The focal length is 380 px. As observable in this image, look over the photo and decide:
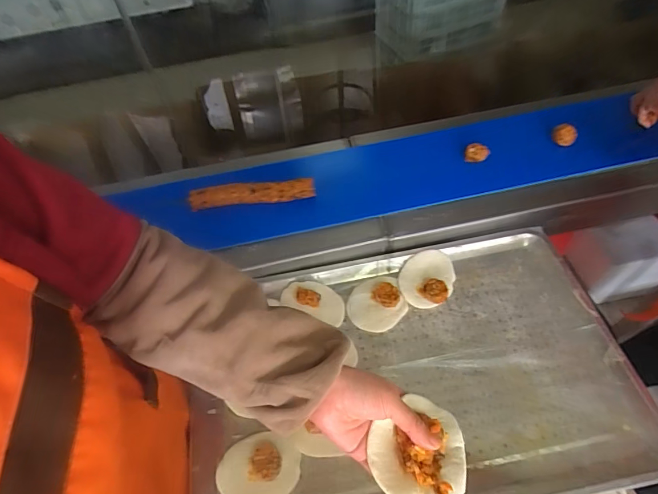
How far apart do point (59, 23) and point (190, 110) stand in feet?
2.783

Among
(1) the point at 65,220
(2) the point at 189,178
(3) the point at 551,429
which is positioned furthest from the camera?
(2) the point at 189,178

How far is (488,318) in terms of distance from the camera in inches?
24.00

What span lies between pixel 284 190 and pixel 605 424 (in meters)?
0.588

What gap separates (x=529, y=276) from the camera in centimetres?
63.0

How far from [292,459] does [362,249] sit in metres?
0.337

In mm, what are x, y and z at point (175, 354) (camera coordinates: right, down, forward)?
(-128, 90, 317)

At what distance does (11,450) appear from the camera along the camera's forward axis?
0.185m

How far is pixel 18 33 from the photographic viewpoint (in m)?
1.693

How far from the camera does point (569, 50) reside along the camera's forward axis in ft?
4.873

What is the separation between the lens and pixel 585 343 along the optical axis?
0.560 metres

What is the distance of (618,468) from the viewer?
47.4cm

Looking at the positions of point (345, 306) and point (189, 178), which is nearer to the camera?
point (345, 306)

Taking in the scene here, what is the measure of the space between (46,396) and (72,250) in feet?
0.315

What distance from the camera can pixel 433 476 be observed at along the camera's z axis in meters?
0.327

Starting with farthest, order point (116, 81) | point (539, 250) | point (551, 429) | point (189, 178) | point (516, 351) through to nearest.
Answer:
point (116, 81), point (189, 178), point (539, 250), point (516, 351), point (551, 429)

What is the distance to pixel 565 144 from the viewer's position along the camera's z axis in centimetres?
72.5

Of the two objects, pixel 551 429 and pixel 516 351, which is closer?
pixel 551 429

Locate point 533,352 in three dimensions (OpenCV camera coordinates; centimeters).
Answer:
(30.7, 15.8, 56.9)

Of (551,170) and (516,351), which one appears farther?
(551,170)

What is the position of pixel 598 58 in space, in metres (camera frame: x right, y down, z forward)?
(1.075, -0.752, 1.516)

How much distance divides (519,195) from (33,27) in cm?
212.9

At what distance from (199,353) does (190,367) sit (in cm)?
2.3
